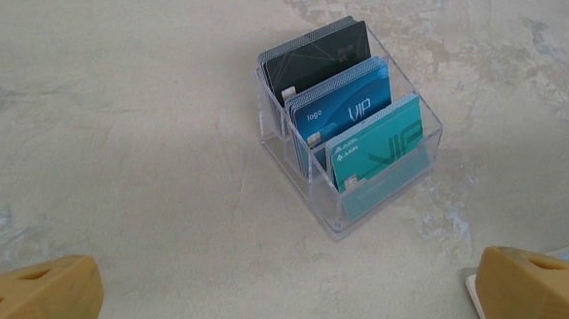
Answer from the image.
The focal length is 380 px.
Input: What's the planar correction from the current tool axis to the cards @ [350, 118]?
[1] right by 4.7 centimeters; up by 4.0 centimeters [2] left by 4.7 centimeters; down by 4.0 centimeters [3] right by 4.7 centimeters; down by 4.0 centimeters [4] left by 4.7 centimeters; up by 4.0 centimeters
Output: [3]
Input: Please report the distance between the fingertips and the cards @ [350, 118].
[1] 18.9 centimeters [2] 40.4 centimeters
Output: [1]
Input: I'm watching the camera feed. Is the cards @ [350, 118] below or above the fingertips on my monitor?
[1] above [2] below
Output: [1]
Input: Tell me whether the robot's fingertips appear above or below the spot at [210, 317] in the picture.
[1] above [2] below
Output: [1]
